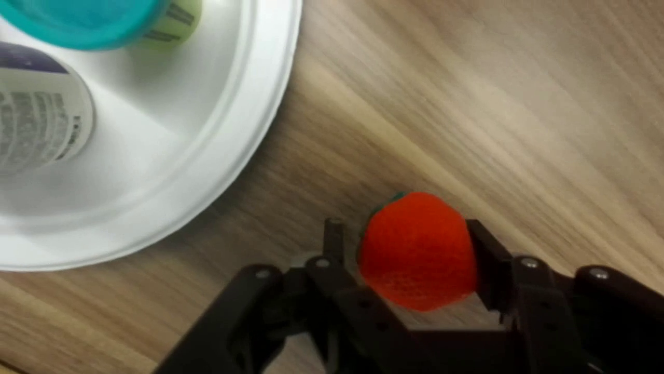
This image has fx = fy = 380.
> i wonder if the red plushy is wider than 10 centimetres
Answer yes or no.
no
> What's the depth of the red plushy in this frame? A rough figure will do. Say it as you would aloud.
fourteen centimetres
